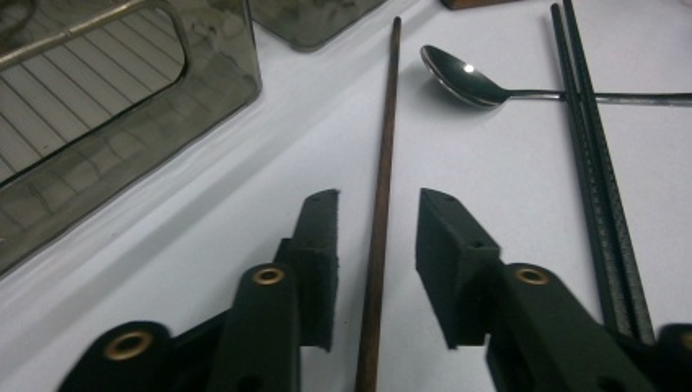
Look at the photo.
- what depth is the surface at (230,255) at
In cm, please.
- That's 13.1 cm.
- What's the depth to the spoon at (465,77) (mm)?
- Maybe 167 mm.
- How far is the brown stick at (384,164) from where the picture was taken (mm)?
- Depth: 155 mm.
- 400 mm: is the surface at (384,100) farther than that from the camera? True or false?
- False.
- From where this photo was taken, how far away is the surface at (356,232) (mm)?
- The surface at (356,232) sits about 139 mm away.
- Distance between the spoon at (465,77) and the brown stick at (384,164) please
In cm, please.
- roughly 5.9 cm
